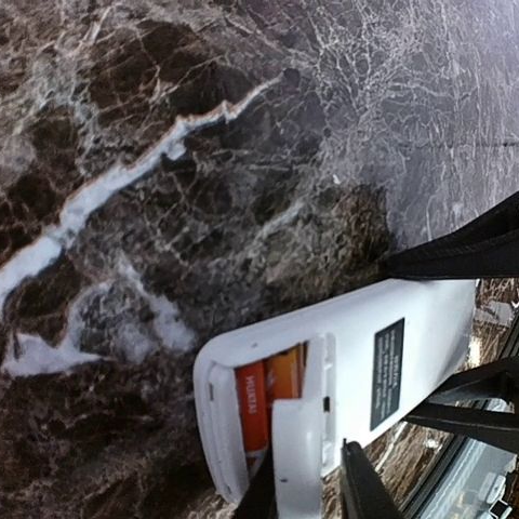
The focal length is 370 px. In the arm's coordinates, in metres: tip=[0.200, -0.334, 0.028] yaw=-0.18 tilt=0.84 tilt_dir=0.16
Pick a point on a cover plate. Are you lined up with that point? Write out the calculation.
Cover plate: pixel (298, 454)
Spot straight below the gripper: (271, 431)
Offset right in the image: about -0.019 m (measured in the arm's xy plane; from this camera angle, the point appears right of the landing spot)
Offset up in the image: about 0.020 m (measured in the arm's xy plane; from this camera angle, the point appears below the landing spot)
Image right, in the arm's axes = (cos(yaw), sin(yaw)) = (cos(-0.18), sin(-0.18)) = (0.984, -0.179)
Image up, in the arm's axes = (-sin(yaw), cos(yaw)) = (0.179, 0.984)
Move = offset right * image right + offset up * image up = -0.019 * (0.984, -0.179) + 0.020 * (0.179, 0.984) = (-0.015, 0.023) m
Target = tip + move = (0.200, -0.334) + (-0.015, 0.023) = (0.185, -0.311) m
Length of the move = sqrt((-0.015)^2 + 0.023^2) = 0.027 m
Lined up (within 0.02 m)? 0.027 >= 0.02, so no
